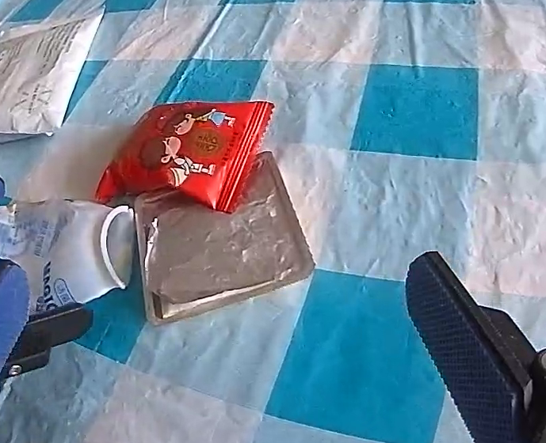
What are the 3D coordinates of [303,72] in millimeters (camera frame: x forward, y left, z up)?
(237, -16, 75)

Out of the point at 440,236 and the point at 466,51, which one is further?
the point at 466,51

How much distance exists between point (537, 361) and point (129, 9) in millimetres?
340

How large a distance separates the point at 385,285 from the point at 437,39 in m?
0.137

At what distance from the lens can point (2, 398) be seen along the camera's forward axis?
170mm

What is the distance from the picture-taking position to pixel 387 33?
0.241 meters

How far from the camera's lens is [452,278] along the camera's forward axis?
10.4cm

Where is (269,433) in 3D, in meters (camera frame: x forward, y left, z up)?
(0.148, -0.001, -0.070)

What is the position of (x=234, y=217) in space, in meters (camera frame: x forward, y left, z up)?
(0.185, 0.014, 0.001)

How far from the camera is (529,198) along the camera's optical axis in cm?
17.1

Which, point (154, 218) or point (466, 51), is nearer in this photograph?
point (154, 218)

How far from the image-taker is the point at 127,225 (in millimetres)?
193

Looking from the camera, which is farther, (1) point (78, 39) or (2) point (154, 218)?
(1) point (78, 39)

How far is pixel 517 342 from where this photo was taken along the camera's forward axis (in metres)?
0.083

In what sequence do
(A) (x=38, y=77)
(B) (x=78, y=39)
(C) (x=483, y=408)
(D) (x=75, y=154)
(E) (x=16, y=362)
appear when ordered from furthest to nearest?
1. (B) (x=78, y=39)
2. (A) (x=38, y=77)
3. (D) (x=75, y=154)
4. (E) (x=16, y=362)
5. (C) (x=483, y=408)

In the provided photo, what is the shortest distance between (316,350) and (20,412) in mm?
118

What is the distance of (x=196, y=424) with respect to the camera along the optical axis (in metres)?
0.154

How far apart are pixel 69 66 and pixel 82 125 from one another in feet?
0.174

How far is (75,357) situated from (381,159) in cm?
14.7

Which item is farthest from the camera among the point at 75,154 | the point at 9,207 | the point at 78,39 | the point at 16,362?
the point at 78,39

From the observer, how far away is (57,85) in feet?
0.864

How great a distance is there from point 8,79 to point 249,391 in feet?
0.802

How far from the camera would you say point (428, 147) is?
0.195 meters
